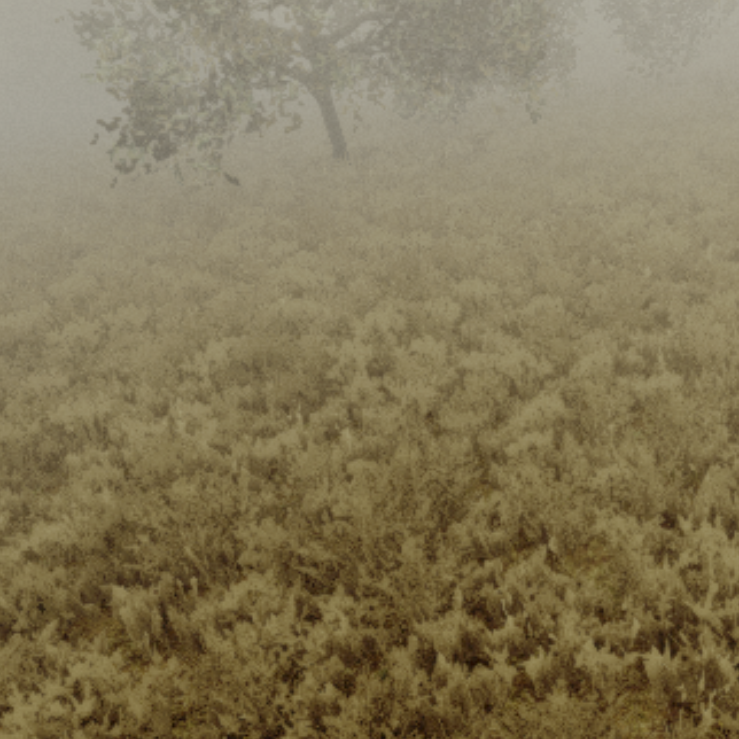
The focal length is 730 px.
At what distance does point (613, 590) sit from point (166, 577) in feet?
9.76

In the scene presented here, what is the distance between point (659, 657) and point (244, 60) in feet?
49.1

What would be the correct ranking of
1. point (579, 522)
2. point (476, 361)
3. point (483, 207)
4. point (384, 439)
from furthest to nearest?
1. point (483, 207)
2. point (476, 361)
3. point (384, 439)
4. point (579, 522)

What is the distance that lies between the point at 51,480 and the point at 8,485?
1.11 feet

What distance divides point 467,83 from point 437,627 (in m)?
20.0

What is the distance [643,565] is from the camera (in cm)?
414

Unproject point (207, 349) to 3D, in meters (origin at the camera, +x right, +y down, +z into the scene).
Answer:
(-1.63, -0.21, 8.38)

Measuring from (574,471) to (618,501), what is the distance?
413 mm

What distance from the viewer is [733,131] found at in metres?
16.0

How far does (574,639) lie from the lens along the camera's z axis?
3.93 meters

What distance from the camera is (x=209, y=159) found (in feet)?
52.5

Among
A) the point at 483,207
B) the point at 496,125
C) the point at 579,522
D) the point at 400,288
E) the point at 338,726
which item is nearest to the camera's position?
the point at 338,726

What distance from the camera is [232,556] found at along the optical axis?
18.0ft

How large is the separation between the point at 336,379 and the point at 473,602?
12.8 ft

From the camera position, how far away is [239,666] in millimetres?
3998

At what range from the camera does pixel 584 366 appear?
654cm

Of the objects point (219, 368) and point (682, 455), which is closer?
point (682, 455)

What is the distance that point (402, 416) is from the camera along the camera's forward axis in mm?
6746

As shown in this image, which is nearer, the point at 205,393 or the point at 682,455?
the point at 682,455

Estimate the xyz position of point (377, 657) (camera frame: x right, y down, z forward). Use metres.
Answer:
(0.09, 1.78, 4.60)

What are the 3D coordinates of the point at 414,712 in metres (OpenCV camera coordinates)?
(0.26, 1.78, 3.84)
